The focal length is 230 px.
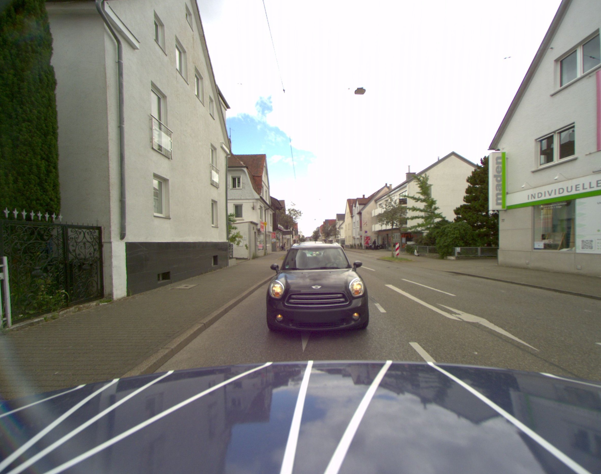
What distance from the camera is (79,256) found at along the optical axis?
231 inches

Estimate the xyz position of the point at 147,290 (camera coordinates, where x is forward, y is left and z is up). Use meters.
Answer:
(7.24, 4.63, -1.64)

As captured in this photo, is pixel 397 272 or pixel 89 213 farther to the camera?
pixel 397 272

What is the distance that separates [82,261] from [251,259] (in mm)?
15478

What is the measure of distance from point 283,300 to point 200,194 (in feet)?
29.8

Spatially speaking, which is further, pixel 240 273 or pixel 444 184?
pixel 444 184

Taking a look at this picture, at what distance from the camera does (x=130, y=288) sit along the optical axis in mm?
6566

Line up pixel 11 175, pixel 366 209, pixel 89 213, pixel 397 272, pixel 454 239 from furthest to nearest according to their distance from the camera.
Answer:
pixel 366 209, pixel 454 239, pixel 397 272, pixel 89 213, pixel 11 175

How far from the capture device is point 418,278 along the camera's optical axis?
10351 millimetres

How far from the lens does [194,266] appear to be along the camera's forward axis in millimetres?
10181

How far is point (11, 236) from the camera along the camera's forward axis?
178 inches

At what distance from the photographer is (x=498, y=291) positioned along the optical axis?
7.37 metres

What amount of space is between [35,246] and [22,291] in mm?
862

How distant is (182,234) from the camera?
937 centimetres

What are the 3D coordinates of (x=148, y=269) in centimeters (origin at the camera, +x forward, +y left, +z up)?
(735, 464, -103)

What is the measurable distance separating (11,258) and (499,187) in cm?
1778

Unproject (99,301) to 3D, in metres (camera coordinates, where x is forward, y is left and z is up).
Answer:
(5.84, 4.85, -1.57)

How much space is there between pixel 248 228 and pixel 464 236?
17.4 meters

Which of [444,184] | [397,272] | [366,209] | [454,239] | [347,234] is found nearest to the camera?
[397,272]

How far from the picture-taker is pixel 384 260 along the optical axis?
63.3ft

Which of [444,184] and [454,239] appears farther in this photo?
[444,184]

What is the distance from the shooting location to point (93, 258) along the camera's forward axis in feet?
19.6

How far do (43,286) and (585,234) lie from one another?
16.5m
